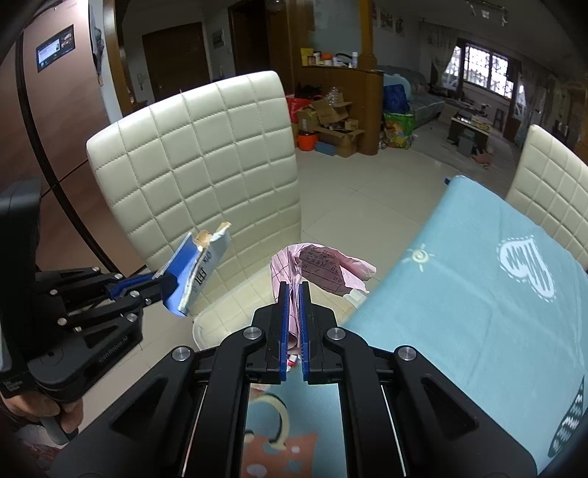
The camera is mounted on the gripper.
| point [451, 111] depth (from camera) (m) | 3.02 |
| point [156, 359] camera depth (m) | 0.83 |
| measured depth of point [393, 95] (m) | 1.98 |
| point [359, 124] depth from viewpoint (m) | 1.93 |
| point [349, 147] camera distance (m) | 2.01 |
